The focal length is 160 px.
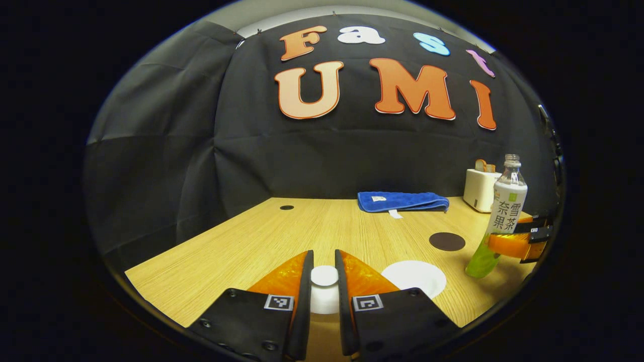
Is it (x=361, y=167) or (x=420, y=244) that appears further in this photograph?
(x=361, y=167)

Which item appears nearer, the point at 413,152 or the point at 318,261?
the point at 318,261

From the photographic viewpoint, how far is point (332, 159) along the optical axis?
2.121ft

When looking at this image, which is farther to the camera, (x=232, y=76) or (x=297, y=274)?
(x=232, y=76)

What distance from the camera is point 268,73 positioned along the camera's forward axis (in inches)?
22.19

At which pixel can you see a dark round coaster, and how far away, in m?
[447, 242], 0.265 m

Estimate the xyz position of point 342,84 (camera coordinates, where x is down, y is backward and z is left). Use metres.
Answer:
(-0.457, -0.545, -0.079)

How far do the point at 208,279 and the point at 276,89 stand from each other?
78.0cm

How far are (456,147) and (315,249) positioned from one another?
2.215 feet

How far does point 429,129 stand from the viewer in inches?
20.52

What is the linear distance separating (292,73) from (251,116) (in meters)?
0.29

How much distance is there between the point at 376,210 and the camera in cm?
52.8

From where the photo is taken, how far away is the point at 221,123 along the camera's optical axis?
614mm

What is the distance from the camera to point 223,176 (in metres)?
0.68

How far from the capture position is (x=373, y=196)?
0.62 m

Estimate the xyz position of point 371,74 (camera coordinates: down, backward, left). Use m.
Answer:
(-0.517, -0.507, -0.201)

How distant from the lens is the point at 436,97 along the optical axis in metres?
0.45

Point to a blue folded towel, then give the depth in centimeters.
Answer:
(402, 201), 54.0 centimeters

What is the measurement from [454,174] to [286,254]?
2.317 ft

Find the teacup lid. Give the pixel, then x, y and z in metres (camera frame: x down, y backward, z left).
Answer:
(325,275), at (0.081, -0.104, -0.002)
